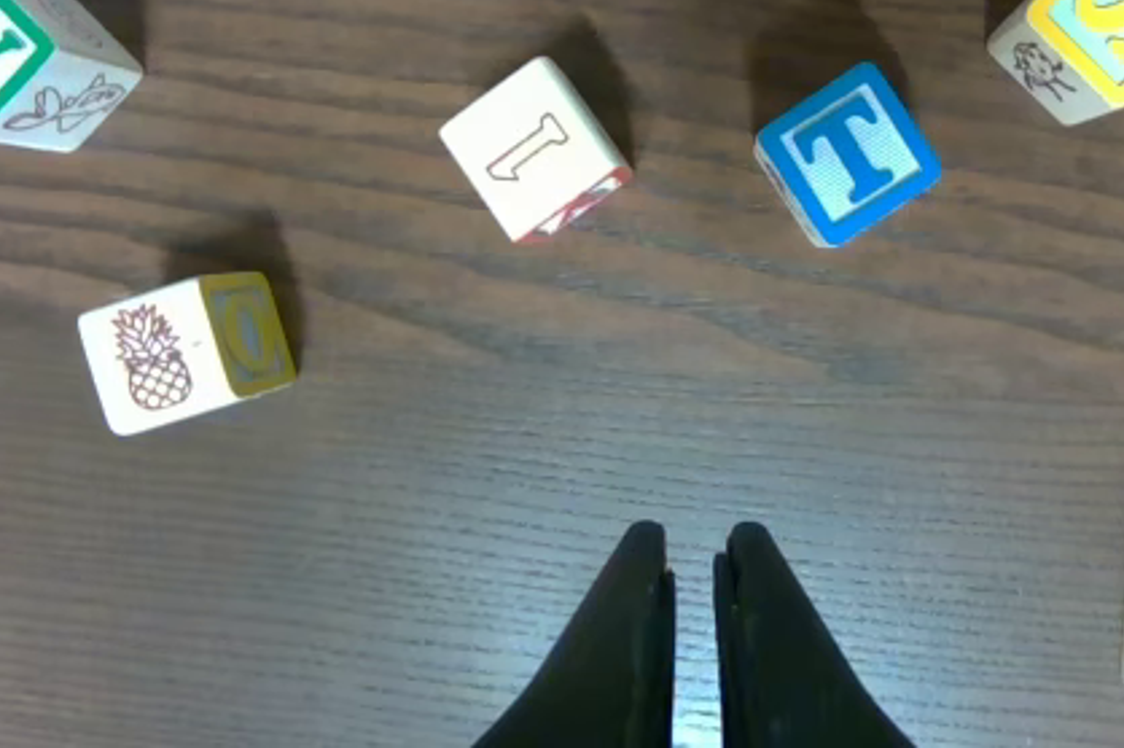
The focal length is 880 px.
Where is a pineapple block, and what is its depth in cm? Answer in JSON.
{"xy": [189, 356], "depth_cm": 19.6}
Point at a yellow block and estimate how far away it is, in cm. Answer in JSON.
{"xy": [1122, 12], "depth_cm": 18.6}
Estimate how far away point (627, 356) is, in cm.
22.3
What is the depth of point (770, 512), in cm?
22.2
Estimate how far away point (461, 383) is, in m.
0.225
